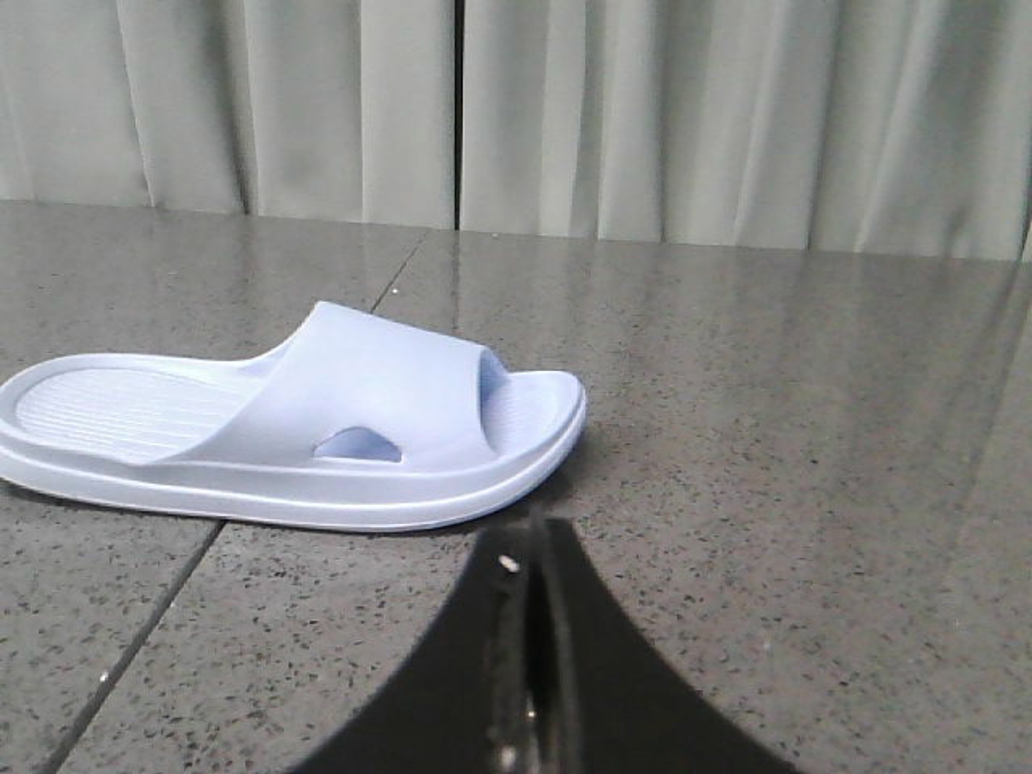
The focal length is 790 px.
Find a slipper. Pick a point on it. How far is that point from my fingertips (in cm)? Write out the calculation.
Where the fingertips would meet: at (531, 586), depth ≈ 11.7 cm
Slipper: at (308, 429), depth ≈ 28.2 cm
Forward = object depth - fingertip depth = 28.2 - 11.7 = 16.5 cm
Right of the fingertips ≈ -7.5 cm
Down from the fingertips ≈ -1.0 cm
Straight-line distance = √(forward² + right² + down²) = √(16.5² + (-7.5)² + (-1.0)²) = 18.2 cm
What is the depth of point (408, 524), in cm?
28.5
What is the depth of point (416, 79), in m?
0.686
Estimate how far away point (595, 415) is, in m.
0.388
